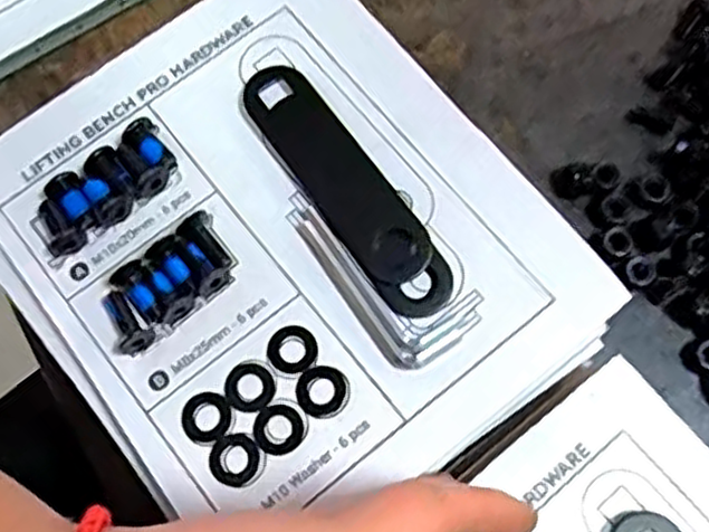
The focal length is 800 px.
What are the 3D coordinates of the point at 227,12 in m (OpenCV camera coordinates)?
(-0.058, -0.115, 0.366)

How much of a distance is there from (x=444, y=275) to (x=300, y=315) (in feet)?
0.198

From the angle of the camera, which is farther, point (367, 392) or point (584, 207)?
point (584, 207)

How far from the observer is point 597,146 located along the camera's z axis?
40.4 cm

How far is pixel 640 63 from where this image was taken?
0.421 meters

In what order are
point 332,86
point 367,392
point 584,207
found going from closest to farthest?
point 367,392, point 332,86, point 584,207

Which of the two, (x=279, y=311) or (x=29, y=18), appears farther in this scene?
(x=29, y=18)

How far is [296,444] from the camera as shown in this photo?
1.008 feet

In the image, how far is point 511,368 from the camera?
0.316 m

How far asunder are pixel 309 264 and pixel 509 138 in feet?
0.459

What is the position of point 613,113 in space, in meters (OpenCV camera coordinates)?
(0.132, -0.078, 0.411)

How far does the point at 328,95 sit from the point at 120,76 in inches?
3.72

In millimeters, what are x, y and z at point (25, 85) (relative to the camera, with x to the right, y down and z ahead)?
(-167, -91, 405)

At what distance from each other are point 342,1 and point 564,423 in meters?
0.211

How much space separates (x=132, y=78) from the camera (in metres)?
0.356

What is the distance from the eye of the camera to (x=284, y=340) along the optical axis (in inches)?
12.59

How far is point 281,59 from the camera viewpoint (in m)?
0.358

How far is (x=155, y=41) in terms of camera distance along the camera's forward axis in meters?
0.362

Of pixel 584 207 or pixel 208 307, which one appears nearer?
pixel 208 307

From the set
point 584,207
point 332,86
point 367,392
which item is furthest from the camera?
point 584,207

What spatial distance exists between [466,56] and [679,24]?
0.384 feet

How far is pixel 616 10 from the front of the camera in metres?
0.432

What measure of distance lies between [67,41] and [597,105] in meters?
0.273
